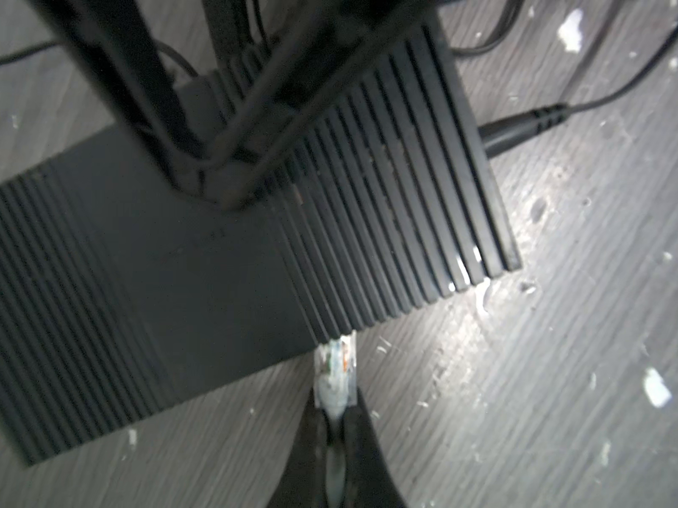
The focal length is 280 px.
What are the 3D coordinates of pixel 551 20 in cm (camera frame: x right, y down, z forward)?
(6.4, -6.6, 8.4)

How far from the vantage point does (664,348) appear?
3.64 inches

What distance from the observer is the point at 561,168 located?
89 mm

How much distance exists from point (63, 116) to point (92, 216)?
0.053m

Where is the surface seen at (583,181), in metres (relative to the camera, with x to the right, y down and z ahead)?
(0.075, -0.021, 0.089)

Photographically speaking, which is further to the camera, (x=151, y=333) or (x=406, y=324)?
(x=406, y=324)

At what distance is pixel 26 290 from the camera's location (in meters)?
0.075

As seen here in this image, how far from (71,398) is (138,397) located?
0.019 meters

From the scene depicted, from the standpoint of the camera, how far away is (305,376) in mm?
99

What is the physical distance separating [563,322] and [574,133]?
0.055 metres

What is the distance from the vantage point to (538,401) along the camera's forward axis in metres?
0.096

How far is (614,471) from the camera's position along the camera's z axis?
3.83 inches

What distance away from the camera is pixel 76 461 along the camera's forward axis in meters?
0.108

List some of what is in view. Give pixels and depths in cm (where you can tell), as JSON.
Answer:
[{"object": "black ribbed network switch", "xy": [161, 282]}, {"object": "clear Ethernet plug", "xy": [336, 369]}, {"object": "desk", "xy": [575, 352], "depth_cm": 9.4}]

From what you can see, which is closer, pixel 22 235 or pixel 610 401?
pixel 22 235

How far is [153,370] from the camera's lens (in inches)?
2.94

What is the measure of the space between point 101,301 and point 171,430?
5.8cm

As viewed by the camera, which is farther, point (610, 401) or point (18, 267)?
point (610, 401)
